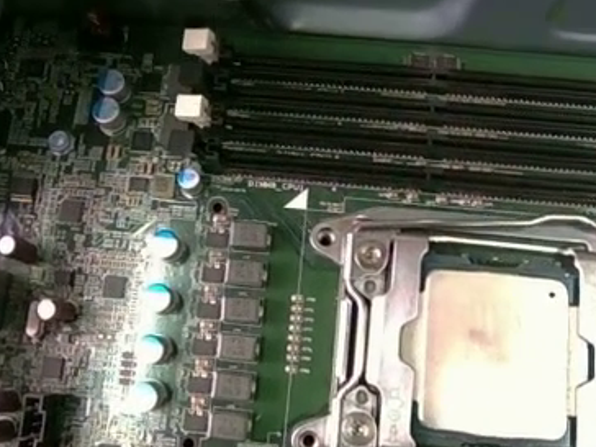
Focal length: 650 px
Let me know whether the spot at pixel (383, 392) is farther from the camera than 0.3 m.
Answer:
no
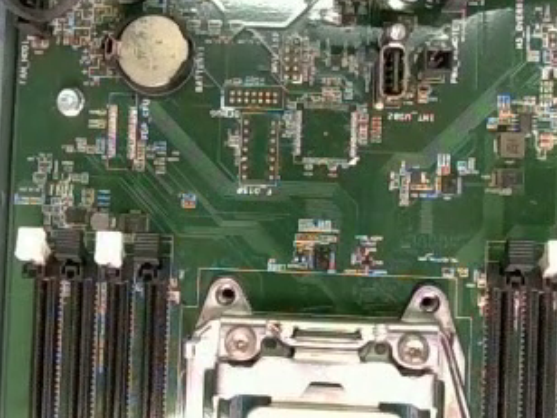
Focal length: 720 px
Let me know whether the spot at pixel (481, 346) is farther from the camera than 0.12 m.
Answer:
yes
